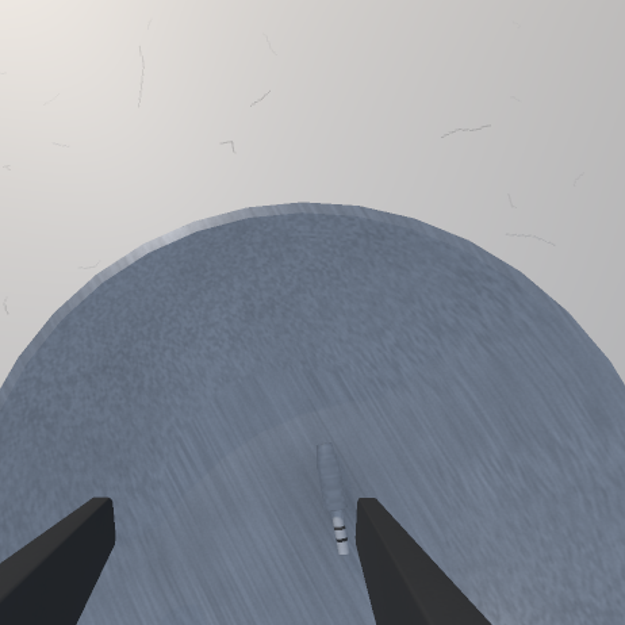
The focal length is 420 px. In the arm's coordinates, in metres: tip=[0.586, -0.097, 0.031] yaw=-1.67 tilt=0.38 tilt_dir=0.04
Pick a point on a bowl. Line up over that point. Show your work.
Bowl: pixel (233, 497)
Where the gripper would land: (245, 506)
Offset right in the image ≈ -0.004 m
Offset up in the image ≈ 0.003 m
Image right, in the arm's axes = (cos(yaw), sin(yaw)) = (cos(-1.67), sin(-1.67)) = (-0.099, -0.995)
Image up, in the arm's axes = (-sin(yaw), cos(yaw)) = (0.995, -0.099)
Move = offset right × image right + offset up × image up = -0.004 × (-0.099, -0.995) + 0.003 × (0.995, -0.099) = (0.003, 0.004) m
New position = tip + move = (0.586, -0.097) + (0.003, 0.004) = (0.589, -0.093) m
Length of the move = √(0.003² + 0.004²) = 0.005 m
Lined up before the move (within 0.02 m)? 0.005 < 0.02, so yes
